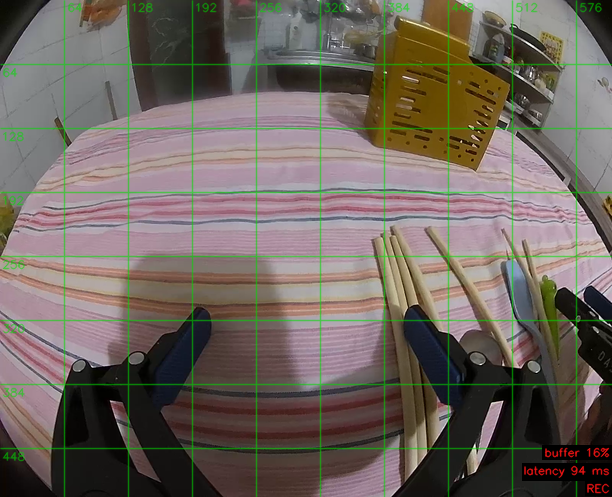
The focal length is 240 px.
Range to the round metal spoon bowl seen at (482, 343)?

approximately 4.1 in

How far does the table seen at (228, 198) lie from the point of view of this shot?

approximately 6.5 in

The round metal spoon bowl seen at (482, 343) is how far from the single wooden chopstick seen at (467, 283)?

approximately 1.7 in

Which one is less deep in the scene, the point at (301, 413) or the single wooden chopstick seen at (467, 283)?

the point at (301, 413)

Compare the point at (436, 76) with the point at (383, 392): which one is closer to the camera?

the point at (383, 392)

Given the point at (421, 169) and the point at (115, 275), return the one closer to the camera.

the point at (115, 275)

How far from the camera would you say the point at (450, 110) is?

approximately 7.5 in

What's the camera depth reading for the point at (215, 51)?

approximately 38.7 in

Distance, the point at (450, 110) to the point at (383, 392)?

approximately 10.4 in

